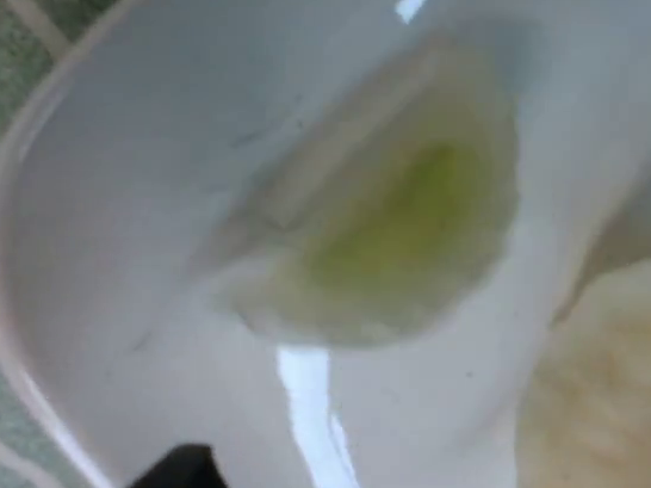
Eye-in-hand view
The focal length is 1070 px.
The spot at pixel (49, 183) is 22 millimeters above the counter.
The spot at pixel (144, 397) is 15 millimeters above the counter.
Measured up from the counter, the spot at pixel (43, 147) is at 23 millimeters.
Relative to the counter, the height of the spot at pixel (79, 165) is 20 millimeters.
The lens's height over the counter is 145 millimeters.
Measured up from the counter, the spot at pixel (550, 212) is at 0 millimeters.
